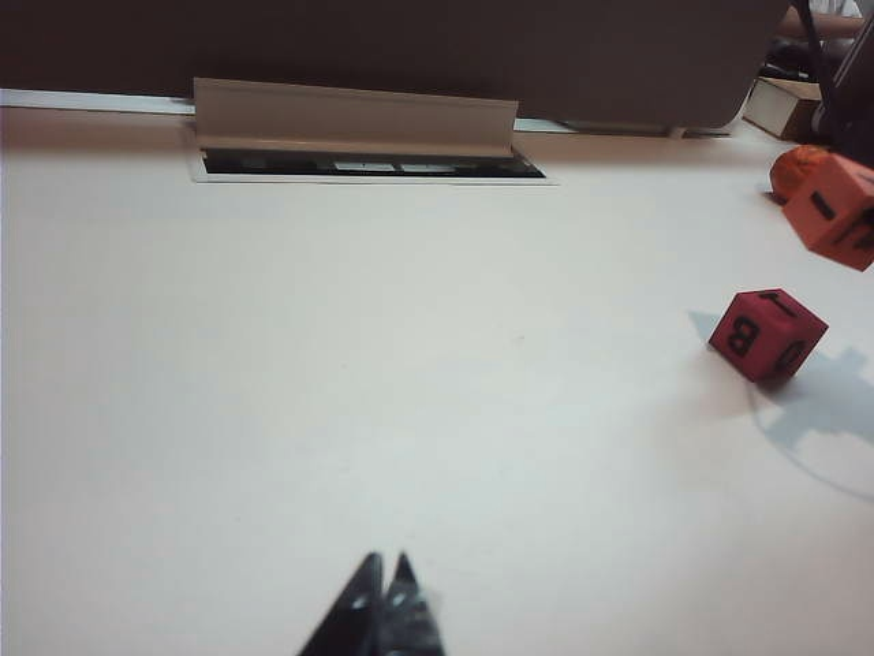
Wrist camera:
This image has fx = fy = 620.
Does the gripper undershoot the red-pink block near column 766, row 332 with its fingertips when it advances 20 cm in its pointing direction?
A. Yes B. No
A
Toward the red-pink block near column 766, row 332 in the image: is the orange block near column 837, row 209 moved up or down?
A. up B. down
B
Is the red-pink block near column 766, row 332 located left of the jaws in this frame?
A. Yes B. No
B
Hey, can you tell me whether the gripper is to the left of the orange block near column 837, row 209?
A. No B. Yes
B
